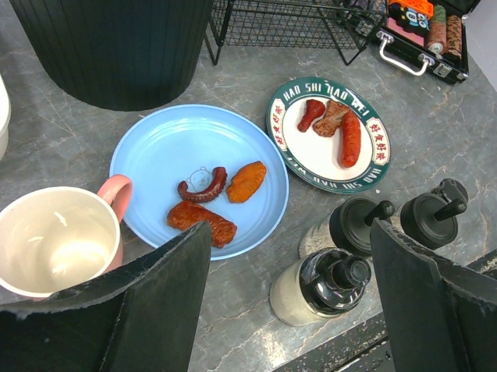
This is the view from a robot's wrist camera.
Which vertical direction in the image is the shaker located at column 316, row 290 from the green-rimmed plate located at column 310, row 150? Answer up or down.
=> down
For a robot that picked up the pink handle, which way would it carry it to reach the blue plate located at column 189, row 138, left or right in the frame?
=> right
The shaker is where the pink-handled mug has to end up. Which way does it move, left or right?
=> right
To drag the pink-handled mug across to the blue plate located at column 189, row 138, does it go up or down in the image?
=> up
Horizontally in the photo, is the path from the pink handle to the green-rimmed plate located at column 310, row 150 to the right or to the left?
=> right
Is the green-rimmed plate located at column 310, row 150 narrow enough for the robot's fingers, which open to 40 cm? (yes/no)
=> yes
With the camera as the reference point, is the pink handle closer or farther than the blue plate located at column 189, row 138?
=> closer
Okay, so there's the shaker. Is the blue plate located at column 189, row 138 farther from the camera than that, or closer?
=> farther
